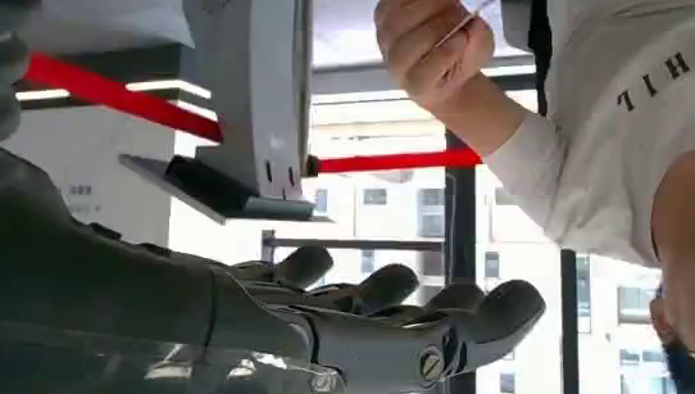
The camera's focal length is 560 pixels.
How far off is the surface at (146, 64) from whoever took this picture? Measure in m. 3.308m
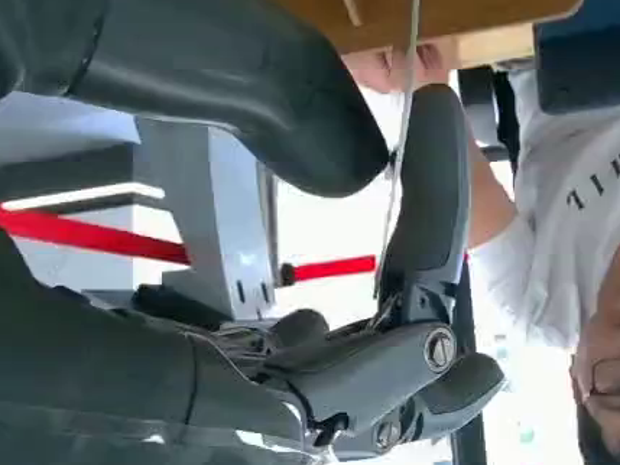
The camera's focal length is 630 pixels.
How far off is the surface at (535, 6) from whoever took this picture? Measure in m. 0.265m
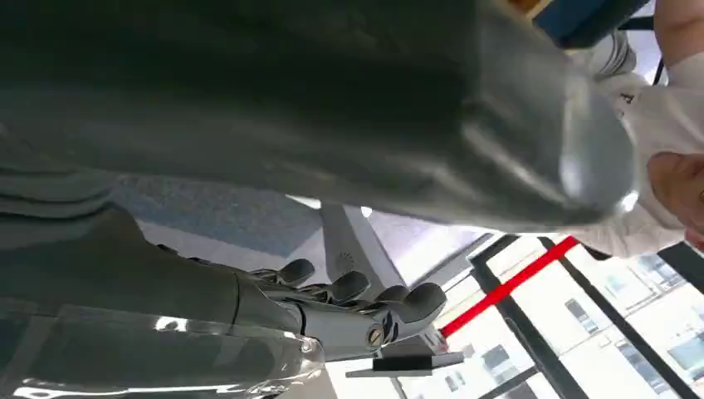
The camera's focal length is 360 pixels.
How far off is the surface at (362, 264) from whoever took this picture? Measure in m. 1.270m
